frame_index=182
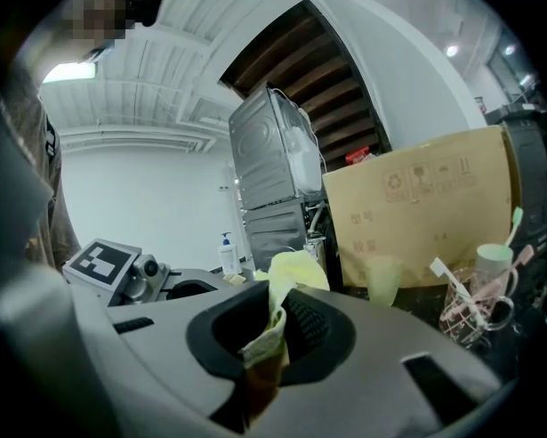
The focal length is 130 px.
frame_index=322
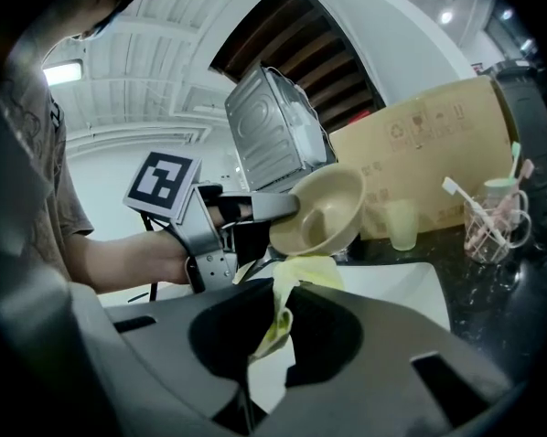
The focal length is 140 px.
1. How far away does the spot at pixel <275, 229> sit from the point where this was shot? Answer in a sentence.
The spot at pixel <275, 229> is at a depth of 0.169 metres.
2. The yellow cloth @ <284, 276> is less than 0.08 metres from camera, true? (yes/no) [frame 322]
No.
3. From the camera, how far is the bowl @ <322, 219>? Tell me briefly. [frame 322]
From the lens, the bowl @ <322, 219> is about 0.174 metres away.
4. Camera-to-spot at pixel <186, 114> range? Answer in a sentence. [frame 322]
The picture puts the spot at pixel <186, 114> at a depth of 1.409 metres.
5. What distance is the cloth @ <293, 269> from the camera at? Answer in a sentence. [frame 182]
The estimated depth of the cloth @ <293, 269> from the camera is 0.113 metres.
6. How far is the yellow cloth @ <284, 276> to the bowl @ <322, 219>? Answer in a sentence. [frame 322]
The 3D distance between the yellow cloth @ <284, 276> and the bowl @ <322, 219> comes to 0.100 metres.
